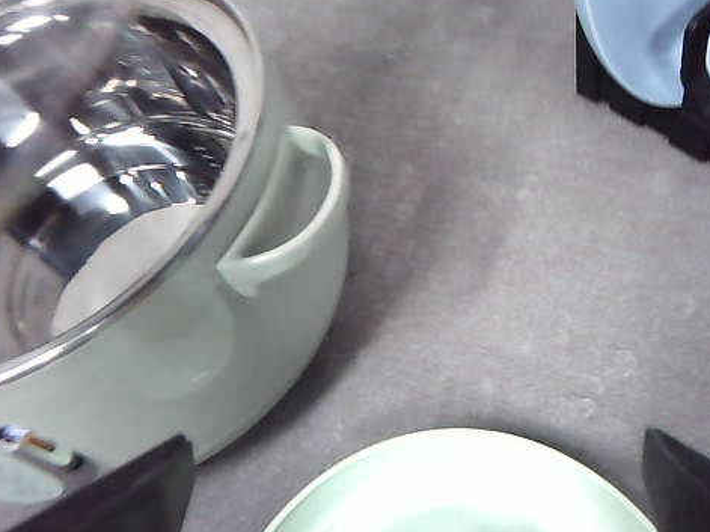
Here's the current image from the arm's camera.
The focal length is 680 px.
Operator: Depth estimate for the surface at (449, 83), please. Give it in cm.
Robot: approx. 45.8 cm
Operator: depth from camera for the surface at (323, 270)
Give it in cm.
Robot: approx. 32.6 cm
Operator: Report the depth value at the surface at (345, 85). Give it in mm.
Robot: approx. 484 mm
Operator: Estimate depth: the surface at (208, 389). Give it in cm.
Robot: approx. 29.5 cm
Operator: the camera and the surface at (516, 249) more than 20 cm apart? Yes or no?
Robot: yes
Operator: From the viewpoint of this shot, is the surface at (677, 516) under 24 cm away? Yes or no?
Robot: yes
